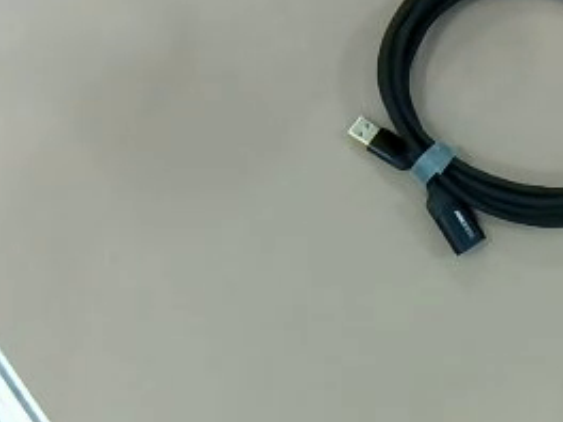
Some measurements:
Q: For this image, determine the depth of the surface at column 41, row 35. No need to be exact.
A: 432 millimeters
Q: the depth at the surface at column 282, row 301? No need to be exact.
A: 379 millimeters
Q: 200 millimeters: is the surface at column 161, row 231 farther than that from the camera? True or false?
A: True
Q: Using depth, how far is the surface at column 282, row 301 from the surface at column 143, row 420? No need to be exact.
A: 95 millimeters
Q: Tell me how far into the scene the surface at column 331, row 5 sits, measured from the camera. No need to be exact.
A: 401 millimeters
Q: Say whether the surface at column 180, row 399 is located less than 870 millimeters from the camera that shot this. True or false?
A: True
Q: How far does the camera sit from the surface at column 406, row 361? No need to be exact.
A: 363 millimeters
Q: Estimate depth: the surface at column 143, row 420. No need to be exact.
A: 382 millimeters
